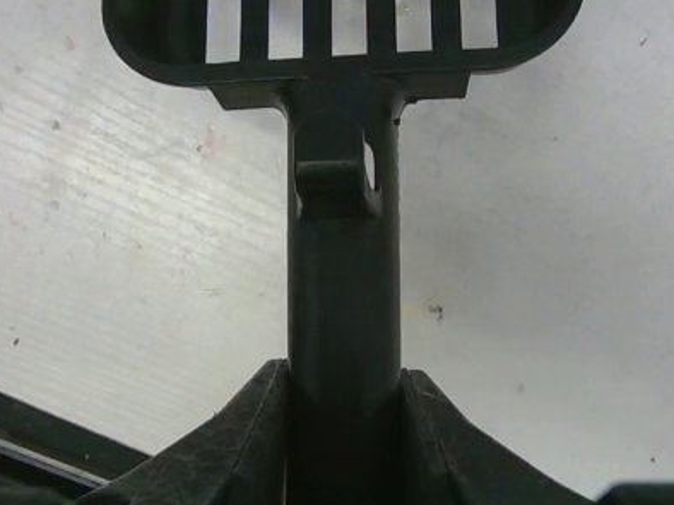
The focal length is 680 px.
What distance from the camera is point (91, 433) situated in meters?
0.269

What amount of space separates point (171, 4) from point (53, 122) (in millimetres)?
90

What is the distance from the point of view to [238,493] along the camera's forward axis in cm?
7.8

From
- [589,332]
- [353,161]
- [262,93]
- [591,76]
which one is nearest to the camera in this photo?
[353,161]

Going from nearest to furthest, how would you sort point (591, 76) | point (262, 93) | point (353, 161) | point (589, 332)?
point (353, 161) → point (262, 93) → point (591, 76) → point (589, 332)

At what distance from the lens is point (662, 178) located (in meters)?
0.235

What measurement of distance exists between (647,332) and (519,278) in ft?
0.182

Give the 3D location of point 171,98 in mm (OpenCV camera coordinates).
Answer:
(-55, -51, 232)

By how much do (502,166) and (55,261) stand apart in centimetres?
16.4

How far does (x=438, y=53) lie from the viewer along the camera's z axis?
0.136 meters

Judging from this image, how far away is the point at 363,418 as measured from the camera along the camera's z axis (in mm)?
124

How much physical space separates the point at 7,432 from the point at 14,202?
97 millimetres

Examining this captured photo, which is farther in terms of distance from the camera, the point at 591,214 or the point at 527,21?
the point at 591,214

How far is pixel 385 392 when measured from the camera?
0.126m

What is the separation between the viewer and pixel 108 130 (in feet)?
0.771

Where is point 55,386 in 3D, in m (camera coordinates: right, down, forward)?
(-0.109, 0.052, 0.262)

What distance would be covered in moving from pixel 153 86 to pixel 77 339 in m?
0.099

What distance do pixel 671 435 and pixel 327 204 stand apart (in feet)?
0.689

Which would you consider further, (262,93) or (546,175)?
(546,175)

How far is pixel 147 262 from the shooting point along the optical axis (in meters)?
0.247

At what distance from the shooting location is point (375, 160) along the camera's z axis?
0.135 meters

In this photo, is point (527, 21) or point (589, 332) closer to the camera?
point (527, 21)

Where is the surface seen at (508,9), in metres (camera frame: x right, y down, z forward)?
(0.039, -0.055, 0.156)
